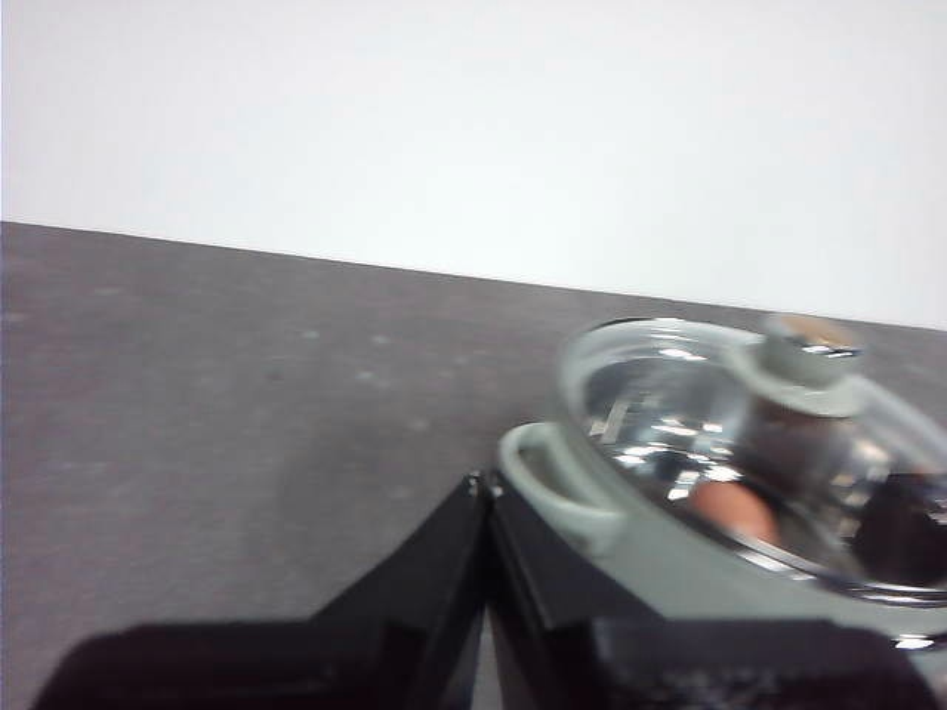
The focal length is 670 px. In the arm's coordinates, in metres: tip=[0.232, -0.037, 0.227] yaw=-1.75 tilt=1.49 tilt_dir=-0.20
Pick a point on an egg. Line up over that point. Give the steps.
Egg: at (736, 512)
Going straight down, the gripper lands: below the image
Error right in the image: about 0.171 m
Error up in the image: about 0.197 m
Image right, in the arm's axes = (cos(yaw), sin(yaw)) = (cos(-1.75), sin(-1.75)) = (-0.178, -0.984)
Image up, in the arm's axes = (-sin(yaw), cos(yaw)) = (0.984, -0.178)
Move = error right * image right + error up * image up = 0.171 * (-0.178, -0.984) + 0.197 * (0.984, -0.178) = (0.163, -0.203) m
New position = tip + move = (0.232, -0.037) + (0.163, -0.203) = (0.395, -0.240) m
Length of the move = sqrt(0.163^2 + (-0.203)^2) = 0.260 m
Lined up before the move (within 0.02 m)? 0.260 >= 0.02, so no
